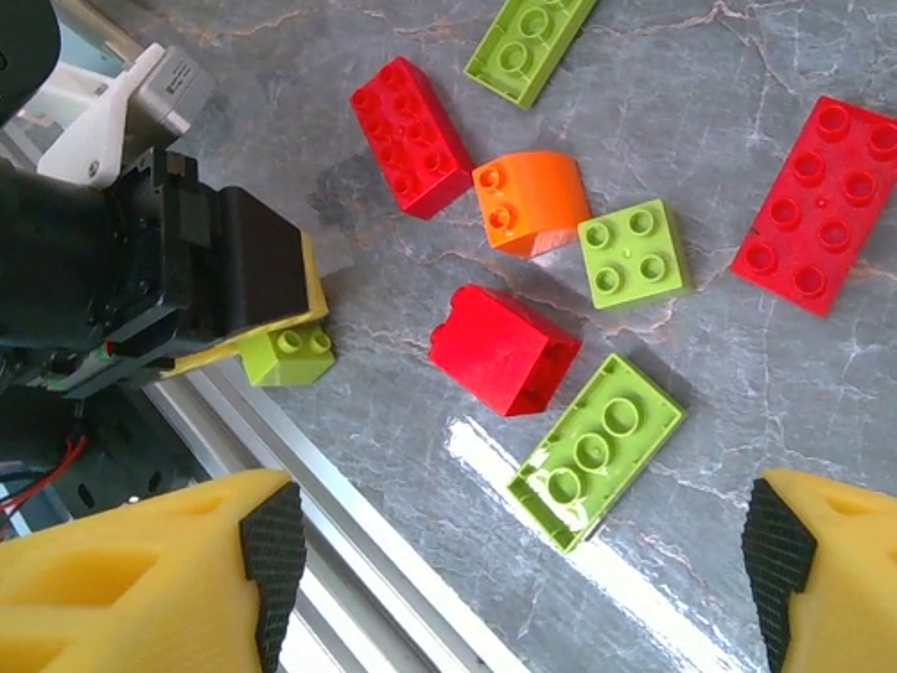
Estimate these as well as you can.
Relative to the line the gripper points along, is the orange lego at pixel (531, 191) at most 4.5 centimetres off? (yes/no)
Yes
to line up with the small green brick at pixel (634, 253), should the gripper go left or right?
Right
